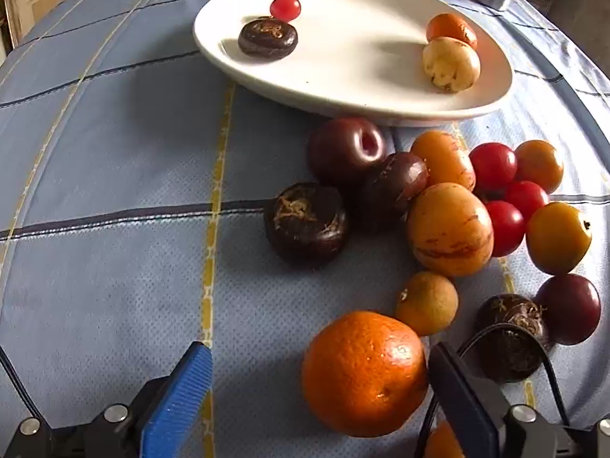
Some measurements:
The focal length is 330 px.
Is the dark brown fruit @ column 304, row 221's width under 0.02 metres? No
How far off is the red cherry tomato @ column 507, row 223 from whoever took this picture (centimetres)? Approximately 14.7 centimetres.
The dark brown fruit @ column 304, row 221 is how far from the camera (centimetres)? Roughly 14.5 centimetres from the viewpoint.
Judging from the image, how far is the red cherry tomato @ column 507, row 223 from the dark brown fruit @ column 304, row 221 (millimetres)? Estimated: 102 millimetres.
